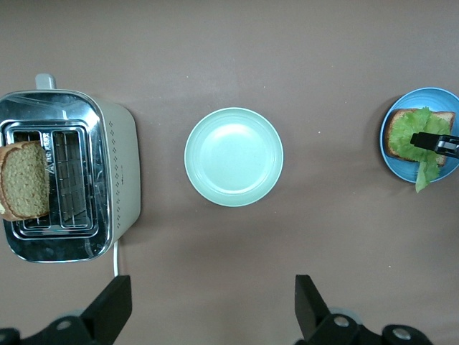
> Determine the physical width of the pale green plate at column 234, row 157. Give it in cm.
20.0 cm.
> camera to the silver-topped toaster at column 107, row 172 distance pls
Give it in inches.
15.8 in.
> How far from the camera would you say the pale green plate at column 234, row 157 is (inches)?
22.7 in.
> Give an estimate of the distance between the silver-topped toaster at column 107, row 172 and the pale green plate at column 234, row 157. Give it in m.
0.257 m.
